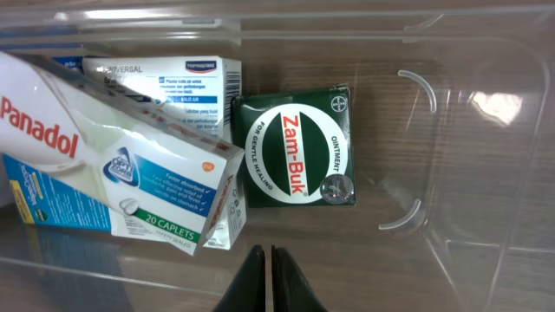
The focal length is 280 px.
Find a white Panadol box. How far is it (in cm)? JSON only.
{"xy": [99, 155], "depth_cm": 12.5}
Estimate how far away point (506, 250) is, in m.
0.18
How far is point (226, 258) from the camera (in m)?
0.22
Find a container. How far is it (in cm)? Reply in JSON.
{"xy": [440, 245], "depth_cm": 18.3}
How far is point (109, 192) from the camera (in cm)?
12.8
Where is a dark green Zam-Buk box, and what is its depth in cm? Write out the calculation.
Location: (291, 128)
Endpoints: (289, 93), (296, 204)
Size in the image = √((296 - 289)² + (204 - 93)²) = 111 px
Physical size ≈ 6.2 cm
Depth = focal length · physical size / size in the image = 280 · 6.2 / 111 = 15.6 cm
